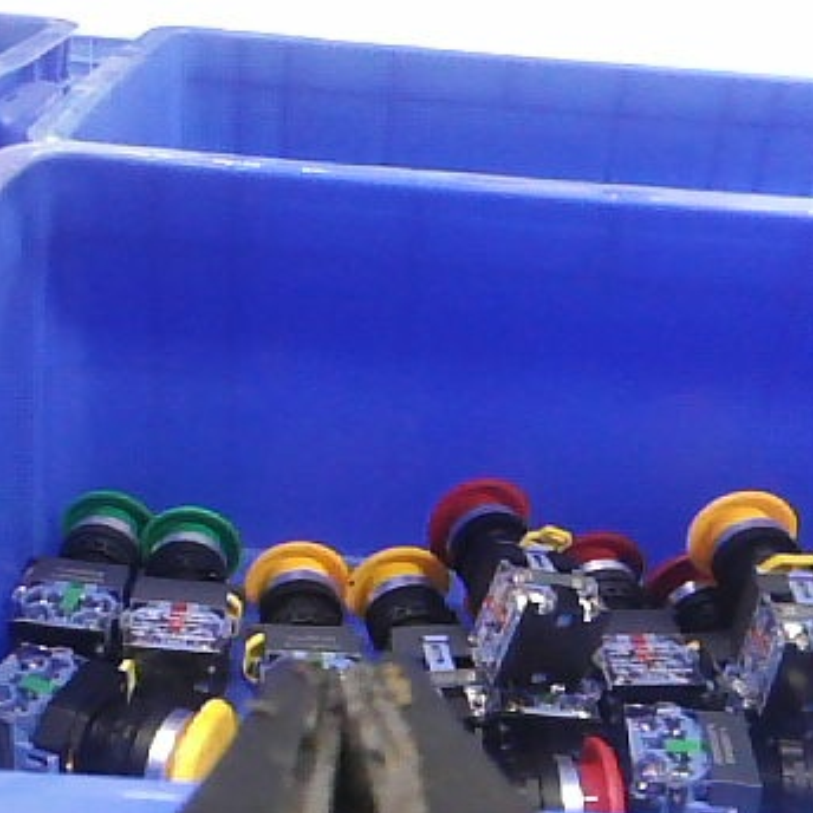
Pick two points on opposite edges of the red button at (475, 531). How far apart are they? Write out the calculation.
True size ≈ 3.9 cm
Edge pixels: (449, 569), (510, 482)
Size in pixels = √((510 - 449)² + (569 - 482)²) = 106 px
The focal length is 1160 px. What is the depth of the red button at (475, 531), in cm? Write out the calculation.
Depth = focal length · true size / size in pixels = 1160 · 3.9 / 106 = 42.7 cm
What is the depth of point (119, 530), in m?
0.431
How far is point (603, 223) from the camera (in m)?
0.417
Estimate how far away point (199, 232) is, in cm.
42.0
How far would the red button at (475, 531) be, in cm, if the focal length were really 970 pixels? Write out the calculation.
Depth = focal length · true size / size in pixels = 970 · 3.9 / 106 = 35.7 cm
